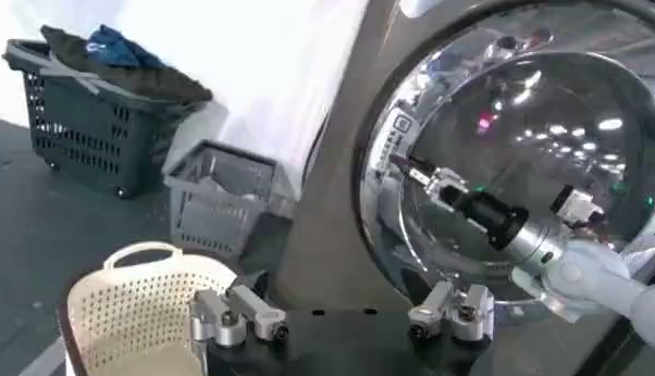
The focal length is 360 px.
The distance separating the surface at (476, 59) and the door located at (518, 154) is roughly 19.7 centimetres.
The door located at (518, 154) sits 62.6 centimetres from the camera.
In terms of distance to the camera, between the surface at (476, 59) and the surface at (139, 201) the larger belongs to the surface at (139, 201).
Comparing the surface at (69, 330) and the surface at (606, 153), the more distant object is the surface at (606, 153).
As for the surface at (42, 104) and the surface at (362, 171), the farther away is the surface at (42, 104).
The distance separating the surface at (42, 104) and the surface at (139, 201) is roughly 38.2 centimetres.
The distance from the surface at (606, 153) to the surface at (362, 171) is 40.8 centimetres.
